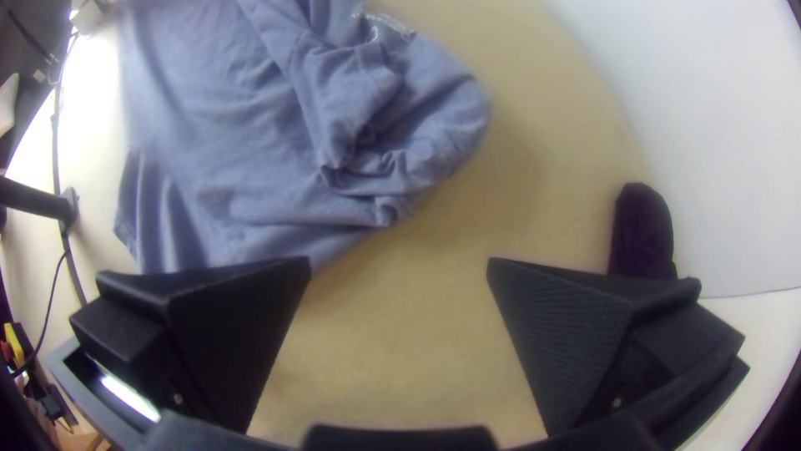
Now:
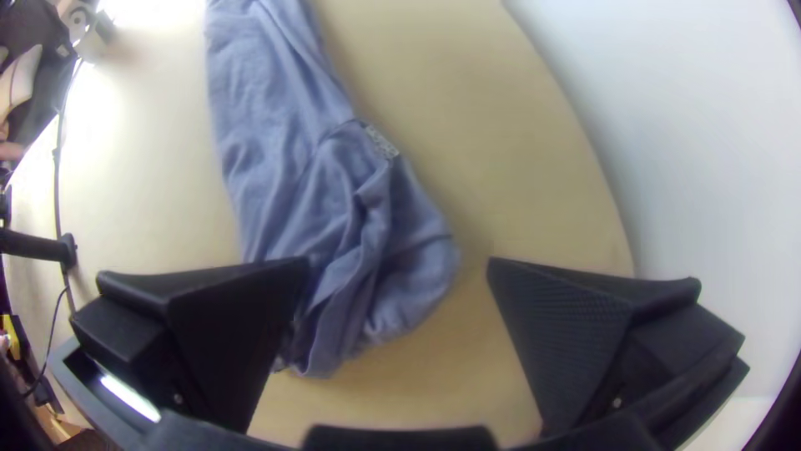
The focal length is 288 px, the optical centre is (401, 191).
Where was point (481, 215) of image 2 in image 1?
[495, 86]
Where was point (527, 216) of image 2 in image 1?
[535, 90]
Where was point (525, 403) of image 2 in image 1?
hidden
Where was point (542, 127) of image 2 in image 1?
[530, 25]
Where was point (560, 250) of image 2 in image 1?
[571, 122]
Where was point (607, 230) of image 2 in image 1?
[608, 112]
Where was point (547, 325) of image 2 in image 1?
on the gripper
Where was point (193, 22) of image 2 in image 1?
out of view
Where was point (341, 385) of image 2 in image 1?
[392, 267]
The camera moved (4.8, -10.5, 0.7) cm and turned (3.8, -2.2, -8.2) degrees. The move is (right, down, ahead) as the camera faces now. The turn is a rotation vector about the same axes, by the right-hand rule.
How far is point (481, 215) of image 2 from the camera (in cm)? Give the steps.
Match in image 1: (495, 86)
Lens distortion: too large to triangulate
Estimated depth ≈ 28.8 cm
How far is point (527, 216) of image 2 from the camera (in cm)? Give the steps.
Match in image 1: (535, 90)
Lens distortion: too large to triangulate
Estimated depth ≈ 30.0 cm
